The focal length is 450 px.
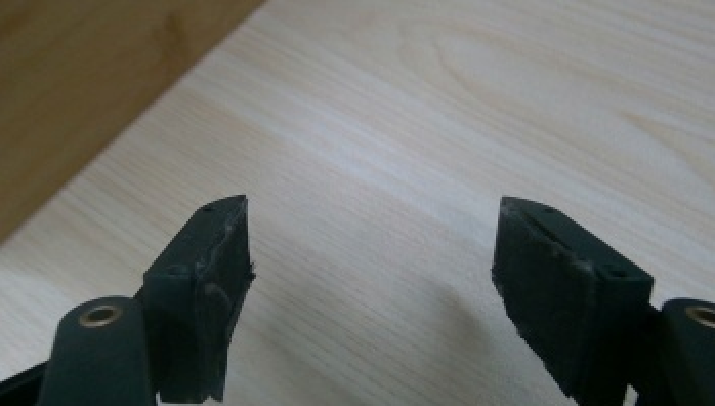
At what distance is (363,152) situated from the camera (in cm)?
13.9

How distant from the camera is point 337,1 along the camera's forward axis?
0.571ft

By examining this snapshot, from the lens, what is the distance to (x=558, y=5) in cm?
17.8

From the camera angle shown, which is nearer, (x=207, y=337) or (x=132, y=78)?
(x=207, y=337)

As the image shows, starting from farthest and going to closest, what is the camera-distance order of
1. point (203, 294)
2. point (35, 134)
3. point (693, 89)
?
point (693, 89)
point (35, 134)
point (203, 294)

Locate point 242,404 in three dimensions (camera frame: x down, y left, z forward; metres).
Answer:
(0.047, 0.027, 0.103)

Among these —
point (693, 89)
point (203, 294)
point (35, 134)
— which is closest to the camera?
point (203, 294)

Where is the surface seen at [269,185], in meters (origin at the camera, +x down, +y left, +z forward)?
(-0.005, 0.026, 0.132)

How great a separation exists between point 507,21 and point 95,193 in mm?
157

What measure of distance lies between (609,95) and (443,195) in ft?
0.238

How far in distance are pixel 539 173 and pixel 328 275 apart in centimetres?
7.1

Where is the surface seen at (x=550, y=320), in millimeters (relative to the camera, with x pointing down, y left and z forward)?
(20, -33, 78)

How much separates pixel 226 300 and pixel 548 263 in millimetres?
56

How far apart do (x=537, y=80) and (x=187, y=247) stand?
13.3 cm

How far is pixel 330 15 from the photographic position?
0.557 feet

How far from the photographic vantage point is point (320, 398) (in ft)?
0.342

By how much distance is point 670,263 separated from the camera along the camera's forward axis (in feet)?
0.405

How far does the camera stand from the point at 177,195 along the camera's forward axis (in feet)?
0.423

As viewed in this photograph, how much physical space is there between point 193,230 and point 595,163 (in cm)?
12.0

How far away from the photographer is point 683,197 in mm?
134

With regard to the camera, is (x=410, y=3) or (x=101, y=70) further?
(x=410, y=3)

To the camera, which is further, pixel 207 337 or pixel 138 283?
pixel 138 283

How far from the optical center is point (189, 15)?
13.9 centimetres
